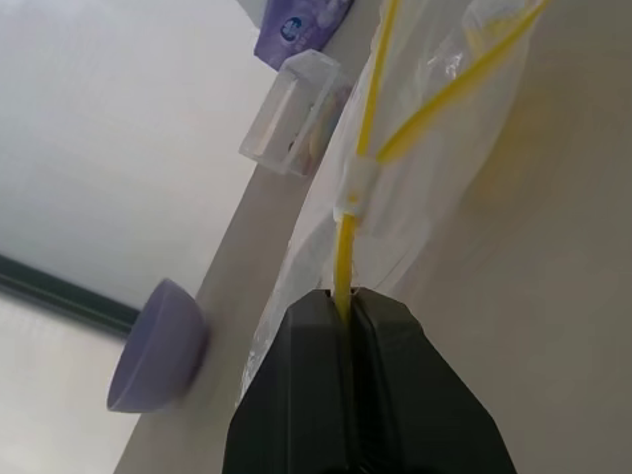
Which is farther away in this picture, the spot at x=116, y=223 or the spot at x=408, y=316?
Answer: The spot at x=116, y=223
Estimate, in the real 3D scene, the distance from the spot at x=109, y=81 to the spot at x=130, y=392. (Unit: mm) A rough figure will do.
Answer: Approximately 507 millimetres
Along the viewing direction, how far away is the spot at x=109, y=81? (Unit: mm) A rough figure will do.
Answer: Approximately 774 millimetres
